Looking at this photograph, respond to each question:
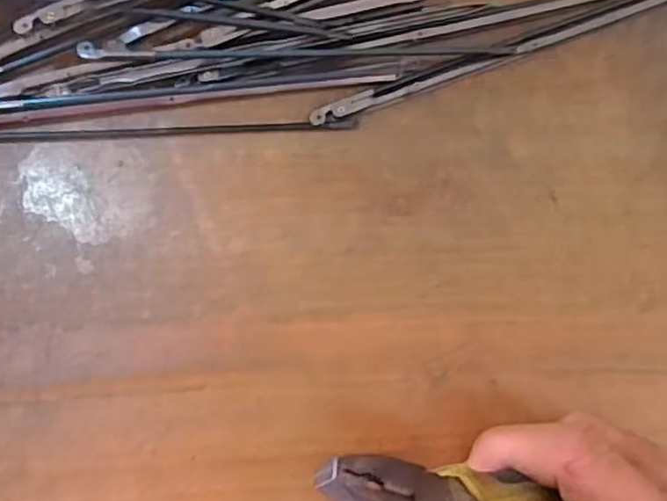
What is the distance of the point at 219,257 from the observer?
23.7cm

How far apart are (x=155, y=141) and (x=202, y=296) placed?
0.206ft

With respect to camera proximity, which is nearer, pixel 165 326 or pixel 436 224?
pixel 165 326

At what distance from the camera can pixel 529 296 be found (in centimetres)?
26.4

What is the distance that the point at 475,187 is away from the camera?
0.263m

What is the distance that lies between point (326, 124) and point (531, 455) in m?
0.138

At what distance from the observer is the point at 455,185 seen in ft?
0.856

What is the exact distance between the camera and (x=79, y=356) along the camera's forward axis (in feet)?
0.736

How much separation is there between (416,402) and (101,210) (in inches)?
5.58

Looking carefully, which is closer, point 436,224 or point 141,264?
point 141,264

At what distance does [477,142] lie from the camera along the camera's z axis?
0.265 m

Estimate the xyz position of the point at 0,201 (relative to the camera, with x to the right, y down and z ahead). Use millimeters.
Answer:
(-125, -18, 222)

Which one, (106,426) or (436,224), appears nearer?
(106,426)

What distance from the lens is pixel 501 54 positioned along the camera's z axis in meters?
0.265

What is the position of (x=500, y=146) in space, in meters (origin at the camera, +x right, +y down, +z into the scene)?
(0.067, -0.043, 0.267)

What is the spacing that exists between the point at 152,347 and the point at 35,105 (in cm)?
10.0

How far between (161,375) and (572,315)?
16.5 cm

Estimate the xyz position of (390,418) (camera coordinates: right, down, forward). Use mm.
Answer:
(21, 65, 248)

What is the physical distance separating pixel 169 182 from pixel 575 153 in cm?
16.7

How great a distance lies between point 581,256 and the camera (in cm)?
27.1

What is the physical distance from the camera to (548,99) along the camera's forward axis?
273 mm
